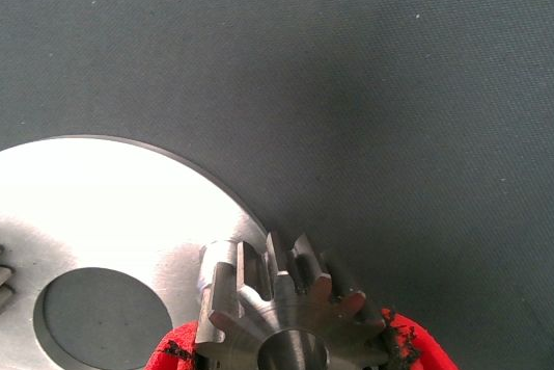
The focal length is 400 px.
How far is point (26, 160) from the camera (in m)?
0.119
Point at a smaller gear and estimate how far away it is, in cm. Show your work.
Location: (292, 351)
Edges: (199, 326), (373, 343)
Apparent size = √((373 - 199)² + (343 - 326)²) = 175 px
Actual size ≈ 3.7 cm
Distance = focal length × actual size / apparent size = 400 × 3.7 / 175 = 8.5 cm
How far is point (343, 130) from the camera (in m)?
0.126
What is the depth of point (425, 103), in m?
0.123
